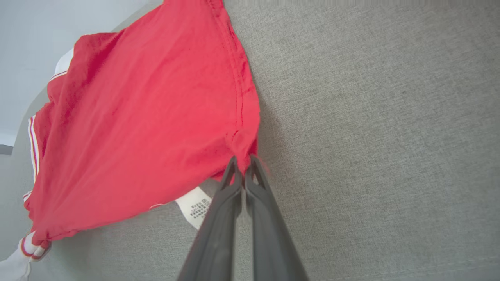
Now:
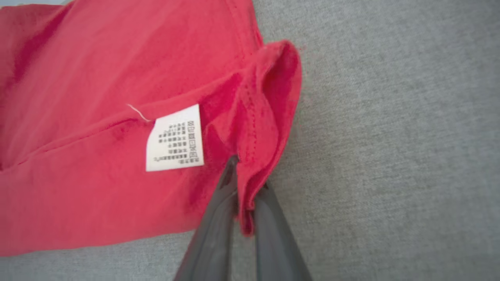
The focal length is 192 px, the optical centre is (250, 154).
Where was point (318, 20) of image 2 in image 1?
[263, 22]
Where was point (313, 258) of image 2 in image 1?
[261, 140]
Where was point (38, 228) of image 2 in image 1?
[107, 160]
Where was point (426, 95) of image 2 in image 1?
[314, 50]
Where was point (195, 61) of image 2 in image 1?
[199, 52]
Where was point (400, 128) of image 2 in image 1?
[301, 68]
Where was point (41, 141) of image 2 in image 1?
[108, 110]
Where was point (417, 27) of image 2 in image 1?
[312, 17]
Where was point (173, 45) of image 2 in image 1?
[187, 45]
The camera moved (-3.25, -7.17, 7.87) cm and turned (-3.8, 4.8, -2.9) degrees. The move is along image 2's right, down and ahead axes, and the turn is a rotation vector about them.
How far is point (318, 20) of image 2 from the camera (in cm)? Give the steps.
In image 1: (263, 22)
Lens distortion: small
With the camera's turn undone = (263, 22) rotated by (3.8, -4.8, 2.9) degrees = (254, 3)
Disparity in x = 254 - 318 = -64 px
Pixels from centre = 254 - 250 = 4 px
Depth = (focal length · move right - pixels from centre · move ahead) / disparity = (192 · (-3.25) - 4 · 7.87) / (-64) = (-624 - 31.48) / (-64) = -655.48 / (-64) = 10.2 cm
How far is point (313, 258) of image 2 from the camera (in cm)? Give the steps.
In image 1: (261, 140)
Lens distortion: small
With the camera's turn undone = (261, 140) rotated by (3.8, -4.8, 2.9) degrees = (246, 127)
Disparity in y = 127 - 258 = -131 px
Pixels from centre = 127 - 154 = -27 px
Depth = (focal length · move down - pixels from centre · move ahead) / disparity = (192 · (-7.17) - (-27) · 7.87) / (-131) = (-1376.64 - (-212.49)) / (-131) = -1164.15 / (-131) = 8.9 cm
